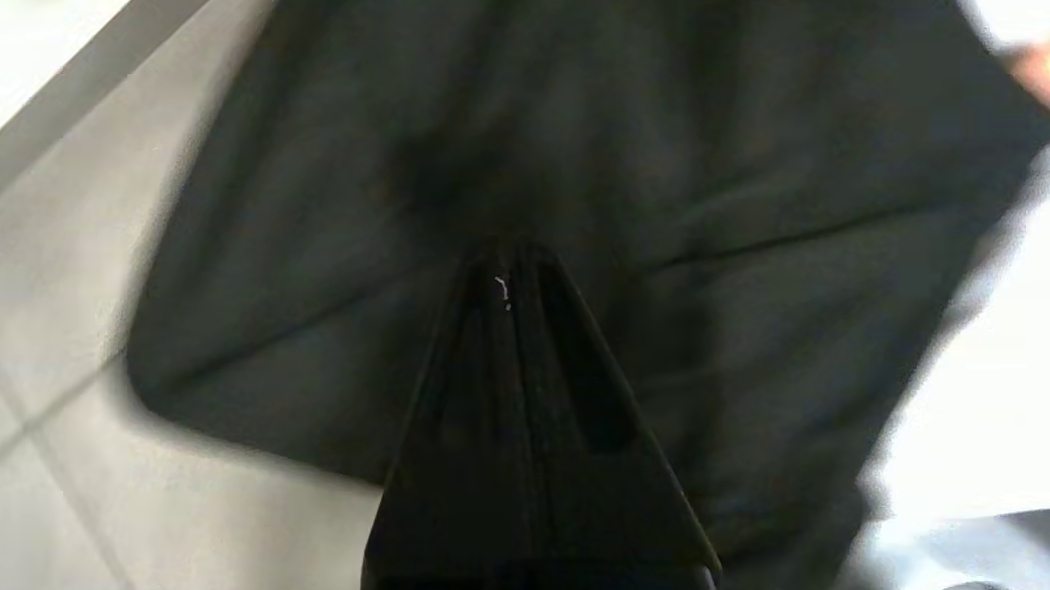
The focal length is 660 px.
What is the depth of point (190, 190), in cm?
29.0
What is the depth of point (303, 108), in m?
0.285
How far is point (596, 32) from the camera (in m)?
0.260
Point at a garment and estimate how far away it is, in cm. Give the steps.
Pixel: (569, 114)
Opposite edges: (239, 70), (953, 297)
Size in the image = √((953 - 239)² + (297 - 70)²) = 749 px
True size ≈ 29.1 cm
Depth = focal length · true size / size in the image = 660 · 29.1 / 749 = 25.6 cm
